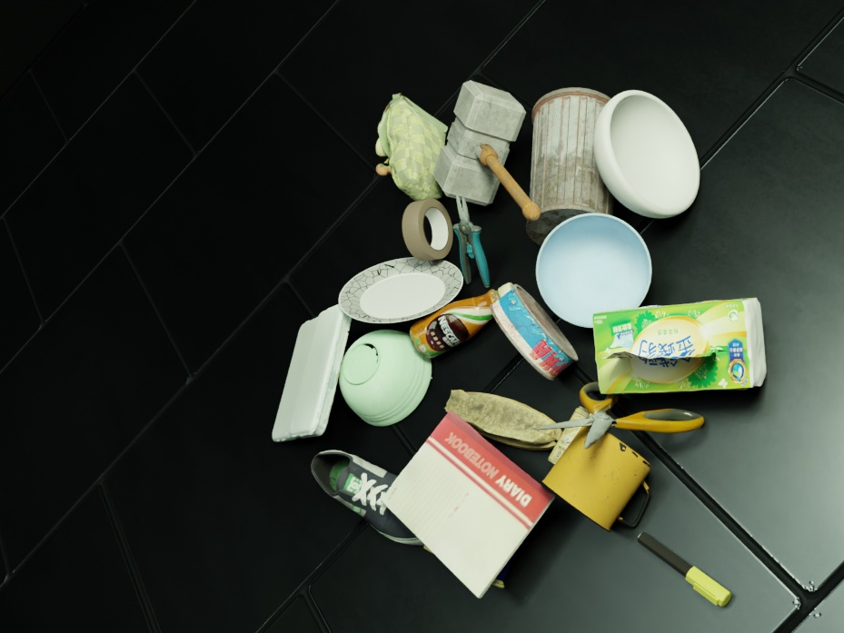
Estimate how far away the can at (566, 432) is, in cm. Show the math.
Edges: (584, 408), (548, 462)
Actual size across the line of sight: about 8.2 cm
Size in pixels = sqrt((584 - 548)^2 + (462 - 408)^2) = 65 px
Focal length: about 830 px
Distance from the camera = focal length * actual size / size in pixels = 830 * 8.2 / 65 = 104.7 cm
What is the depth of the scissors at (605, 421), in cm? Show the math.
Edges: (539, 428), (703, 418)
Actual size across the line of sight: about 19.5 cm
Size in pixels = sqrt((703 - 539)^2 + (428 - 418)^2) = 164 px
Distance from the camera = focal length * actual size / size in pixels = 830 * 19.5 / 164 = 98.7 cm
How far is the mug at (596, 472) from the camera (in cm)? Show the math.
Edges: (565, 451), (631, 498)
Actual size across the line of sight: about 9.8 cm
Size in pixels = sqrt((631 - 565)^2 + (498 - 451)^2) = 81 px
Distance from the camera = focal length * actual size / size in pixels = 830 * 9.8 / 81 = 100.4 cm
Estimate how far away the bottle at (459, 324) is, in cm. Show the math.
Edges: (412, 344), (499, 296)
Actual size across the line of sight: about 14.4 cm
Size in pixels = sqrt((499 - 412)^2 + (344 - 296)^2) = 99 px
Distance from the camera = focal length * actual size / size in pixels = 830 * 14.4 / 99 = 120.7 cm
